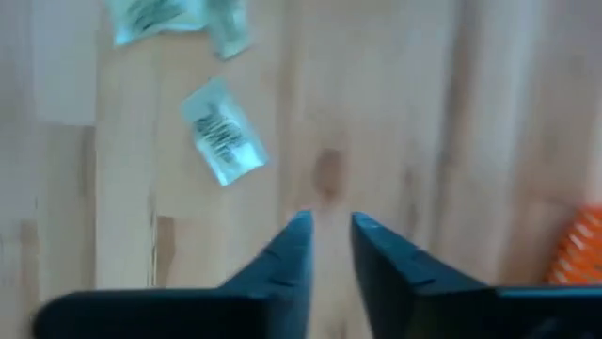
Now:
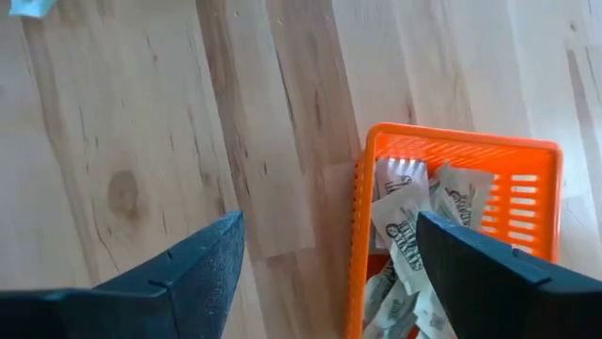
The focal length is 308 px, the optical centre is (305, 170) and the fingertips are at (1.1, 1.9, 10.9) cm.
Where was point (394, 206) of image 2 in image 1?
out of view
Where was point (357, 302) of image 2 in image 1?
out of view
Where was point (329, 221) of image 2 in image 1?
[519, 266]
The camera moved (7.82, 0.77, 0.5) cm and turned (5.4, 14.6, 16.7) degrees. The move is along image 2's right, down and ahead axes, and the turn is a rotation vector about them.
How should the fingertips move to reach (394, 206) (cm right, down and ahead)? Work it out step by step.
Match in image 1: out of view, so can't triangulate
Depth ≈ 18.5 cm
Right of the camera = (x − centre x) × depth / focal length = (394 − 305) × 18.5 / 308 = 5.3 cm
Down from the camera = (y − centre y) × depth / focal length = (206 − 170) × 18.5 / 308 = 2.2 cm
Offset = (right, down, depth) − fingertips = (5.3, 2.2, 18.5) − (1.1, 1.9, 10.9) = (4.2, 0.3, 7.6) cm
Between the fingers? no
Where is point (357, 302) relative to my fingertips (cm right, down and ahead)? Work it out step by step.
Match in image 1: out of view, so can't triangulate
Depth ≈ 15.9 cm
Right of the camera = (x − centre x) × depth / focal length = (357 − 305) × 15.9 / 308 = 2.7 cm
Down from the camera = (y − centre y) × depth / focal length = (302 − 170) × 15.9 / 308 = 6.8 cm
Offset = (right, down, depth) − fingertips = (2.7, 6.8, 15.9) − (1.1, 1.9, 10.9) = (1.6, 4.9, 5.0) cm
Between the fingers? no
